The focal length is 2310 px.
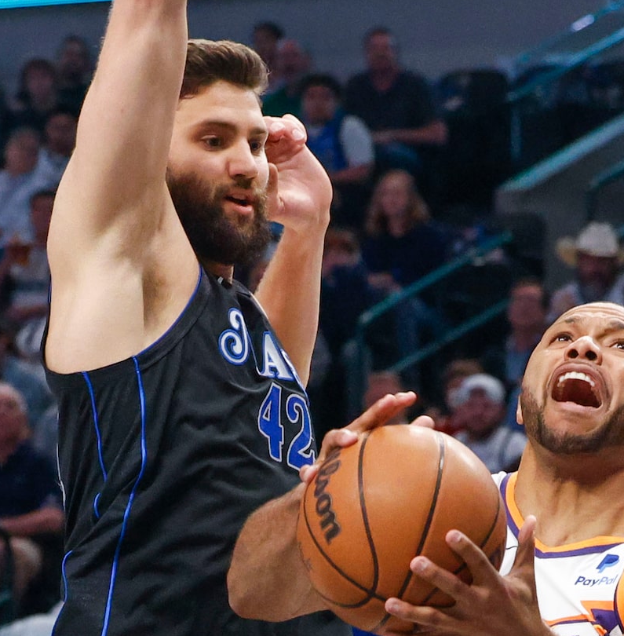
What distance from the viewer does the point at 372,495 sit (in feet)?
10.7

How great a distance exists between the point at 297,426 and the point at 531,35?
13832 millimetres

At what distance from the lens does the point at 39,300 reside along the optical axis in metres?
14.7

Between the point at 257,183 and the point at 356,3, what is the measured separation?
46.4ft

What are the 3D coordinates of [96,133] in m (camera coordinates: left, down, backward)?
(0.33, -0.29, -3.58)

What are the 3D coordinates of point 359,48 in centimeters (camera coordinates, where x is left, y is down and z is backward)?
(-36, -208, -1785)

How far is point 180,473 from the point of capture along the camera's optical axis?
12.2 ft

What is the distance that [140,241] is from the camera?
12.1 feet

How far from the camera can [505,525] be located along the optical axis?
11.5 ft

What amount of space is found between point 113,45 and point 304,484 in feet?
2.48

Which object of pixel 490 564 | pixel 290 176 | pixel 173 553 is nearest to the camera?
pixel 490 564

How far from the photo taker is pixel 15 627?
10.7 metres

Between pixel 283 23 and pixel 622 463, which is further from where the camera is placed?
pixel 283 23

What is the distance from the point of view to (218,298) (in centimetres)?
388

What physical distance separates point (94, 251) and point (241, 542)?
0.51 m

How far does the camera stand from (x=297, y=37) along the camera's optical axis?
17966 millimetres

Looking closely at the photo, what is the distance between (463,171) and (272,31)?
5.39ft

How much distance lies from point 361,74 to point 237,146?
38.3 ft

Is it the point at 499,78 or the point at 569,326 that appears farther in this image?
the point at 499,78

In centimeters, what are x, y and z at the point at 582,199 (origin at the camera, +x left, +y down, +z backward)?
(-185, -81, -1577)

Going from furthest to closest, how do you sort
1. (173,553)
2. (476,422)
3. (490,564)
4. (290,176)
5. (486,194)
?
(486,194), (476,422), (290,176), (173,553), (490,564)

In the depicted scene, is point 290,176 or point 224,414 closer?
point 224,414

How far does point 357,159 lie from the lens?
14902 millimetres
